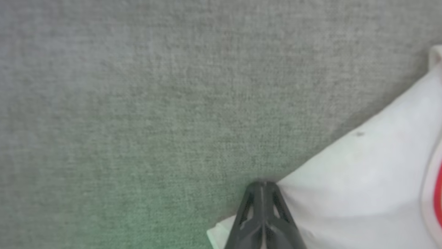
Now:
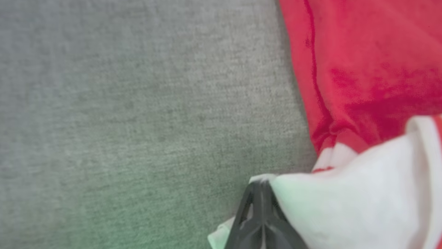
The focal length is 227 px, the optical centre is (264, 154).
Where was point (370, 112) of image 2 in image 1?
out of view
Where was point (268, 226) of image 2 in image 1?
on the gripper
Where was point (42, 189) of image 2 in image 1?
out of view
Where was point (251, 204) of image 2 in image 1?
on the gripper
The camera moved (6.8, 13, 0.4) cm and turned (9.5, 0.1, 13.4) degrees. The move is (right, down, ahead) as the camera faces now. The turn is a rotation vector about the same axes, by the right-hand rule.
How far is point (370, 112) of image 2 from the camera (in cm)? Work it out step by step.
Match in image 1: out of view, so can't triangulate
Estimated depth ≈ 9.9 cm
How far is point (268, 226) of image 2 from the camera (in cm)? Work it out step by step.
Match in image 1: it moves with the camera, so can't triangulate
Estimated depth ≈ 7.4 cm
